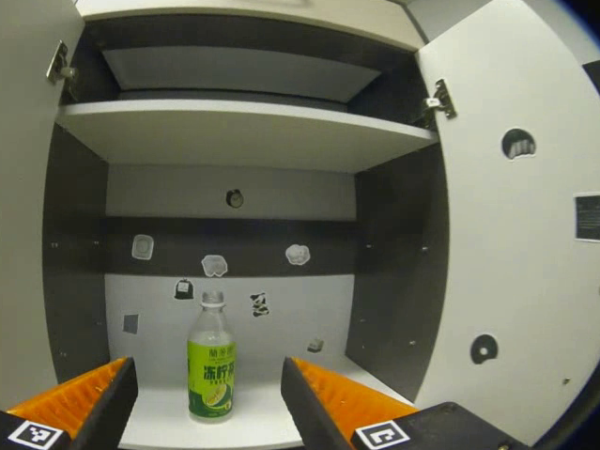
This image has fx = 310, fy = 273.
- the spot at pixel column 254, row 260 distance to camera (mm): 526
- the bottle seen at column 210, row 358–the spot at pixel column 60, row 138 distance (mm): 341
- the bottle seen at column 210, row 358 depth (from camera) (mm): 302
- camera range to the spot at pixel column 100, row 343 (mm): 380
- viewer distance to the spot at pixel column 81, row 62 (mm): 239
